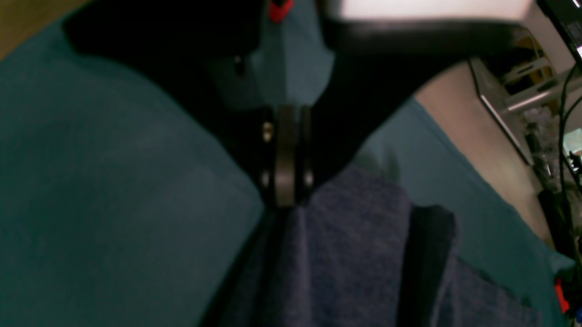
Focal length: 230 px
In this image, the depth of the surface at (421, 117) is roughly 27 cm.
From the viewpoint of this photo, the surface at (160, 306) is 7 cm away.
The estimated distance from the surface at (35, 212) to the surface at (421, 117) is 31 cm.
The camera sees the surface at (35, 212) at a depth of 7 cm.
